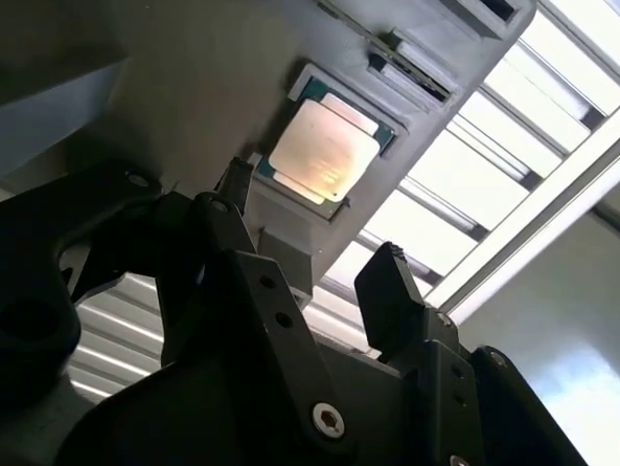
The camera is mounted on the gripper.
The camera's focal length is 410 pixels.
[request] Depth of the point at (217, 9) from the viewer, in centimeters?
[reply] Approximately 17.6 cm.
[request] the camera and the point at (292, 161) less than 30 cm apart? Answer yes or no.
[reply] yes
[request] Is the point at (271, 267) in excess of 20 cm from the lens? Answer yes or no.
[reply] no
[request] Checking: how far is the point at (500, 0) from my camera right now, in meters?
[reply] It's 0.159 m away.
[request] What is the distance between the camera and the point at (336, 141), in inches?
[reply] I'd estimate 7.5 in.
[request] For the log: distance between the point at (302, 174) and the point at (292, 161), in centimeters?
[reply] approx 0.8 cm
